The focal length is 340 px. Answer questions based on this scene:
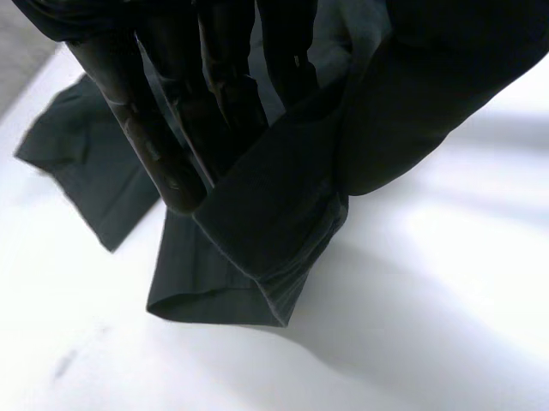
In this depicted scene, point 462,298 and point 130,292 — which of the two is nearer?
point 462,298

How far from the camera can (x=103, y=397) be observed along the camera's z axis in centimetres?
28.8

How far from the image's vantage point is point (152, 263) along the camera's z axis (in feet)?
1.096

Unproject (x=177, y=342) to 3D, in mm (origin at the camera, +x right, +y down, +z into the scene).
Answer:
(-84, 116, 289)

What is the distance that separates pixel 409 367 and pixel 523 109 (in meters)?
0.235

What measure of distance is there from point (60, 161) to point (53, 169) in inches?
0.62

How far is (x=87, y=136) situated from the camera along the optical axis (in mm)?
444

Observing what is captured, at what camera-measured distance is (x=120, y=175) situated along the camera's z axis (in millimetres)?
396

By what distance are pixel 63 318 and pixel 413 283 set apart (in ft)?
1.085

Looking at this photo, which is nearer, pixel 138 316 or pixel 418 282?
pixel 418 282

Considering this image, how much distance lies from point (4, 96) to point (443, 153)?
31.30 inches

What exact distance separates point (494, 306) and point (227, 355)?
201 mm

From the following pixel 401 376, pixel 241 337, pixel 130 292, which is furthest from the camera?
pixel 130 292

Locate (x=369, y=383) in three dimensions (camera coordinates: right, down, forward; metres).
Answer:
(0.065, 0.122, 0.233)

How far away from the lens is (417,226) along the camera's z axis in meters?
0.270

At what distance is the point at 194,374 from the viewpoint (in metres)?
0.273

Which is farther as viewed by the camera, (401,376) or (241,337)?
(241,337)

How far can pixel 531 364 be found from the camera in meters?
0.211

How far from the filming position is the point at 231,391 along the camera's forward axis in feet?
0.849

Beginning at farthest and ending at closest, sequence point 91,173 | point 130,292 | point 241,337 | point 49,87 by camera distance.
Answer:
point 49,87 → point 91,173 → point 130,292 → point 241,337

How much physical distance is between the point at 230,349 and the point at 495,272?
8.24 inches

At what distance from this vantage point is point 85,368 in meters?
0.304

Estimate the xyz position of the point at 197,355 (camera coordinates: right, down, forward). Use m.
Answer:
(-0.065, 0.123, 0.279)
